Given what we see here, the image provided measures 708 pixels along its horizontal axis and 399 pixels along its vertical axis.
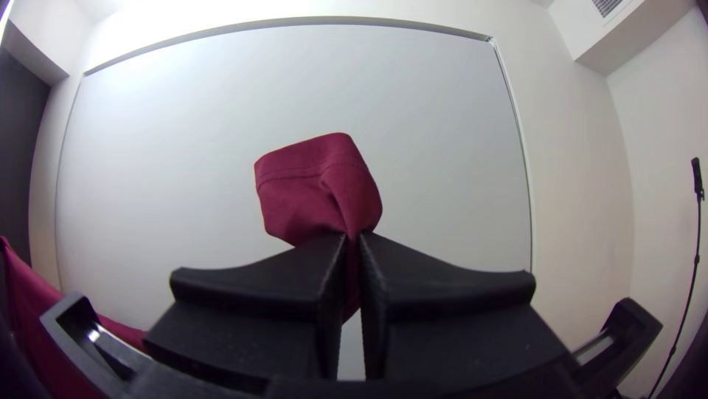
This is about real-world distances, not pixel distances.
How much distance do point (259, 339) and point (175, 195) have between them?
68.2 cm

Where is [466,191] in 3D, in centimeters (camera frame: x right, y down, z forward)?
(29.3, 5.7, 61.8)

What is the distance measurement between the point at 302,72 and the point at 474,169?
523mm

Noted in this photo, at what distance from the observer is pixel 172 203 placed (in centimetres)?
53.8

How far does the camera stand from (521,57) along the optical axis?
714 mm

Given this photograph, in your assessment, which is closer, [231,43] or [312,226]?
[312,226]

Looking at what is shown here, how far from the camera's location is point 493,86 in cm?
67.5

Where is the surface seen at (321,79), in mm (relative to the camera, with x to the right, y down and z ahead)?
(-84, -229, 616)

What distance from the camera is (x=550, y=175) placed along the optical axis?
0.655 m

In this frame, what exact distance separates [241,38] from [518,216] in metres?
0.971

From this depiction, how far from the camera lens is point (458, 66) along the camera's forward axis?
2.193 ft

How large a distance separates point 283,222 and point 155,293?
28.85 inches

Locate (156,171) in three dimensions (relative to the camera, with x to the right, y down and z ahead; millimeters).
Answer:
(-547, 5, 544)

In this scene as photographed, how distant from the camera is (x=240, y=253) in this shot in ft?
1.772

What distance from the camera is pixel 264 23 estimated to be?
0.630 m

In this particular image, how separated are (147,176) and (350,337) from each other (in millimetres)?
686

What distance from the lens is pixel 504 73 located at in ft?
2.277

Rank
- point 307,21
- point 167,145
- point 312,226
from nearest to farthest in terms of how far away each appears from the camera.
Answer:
point 312,226 < point 167,145 < point 307,21

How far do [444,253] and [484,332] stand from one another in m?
0.618

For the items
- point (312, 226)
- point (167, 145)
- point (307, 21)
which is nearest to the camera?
point (312, 226)

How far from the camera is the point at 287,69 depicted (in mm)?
612

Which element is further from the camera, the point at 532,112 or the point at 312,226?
the point at 532,112
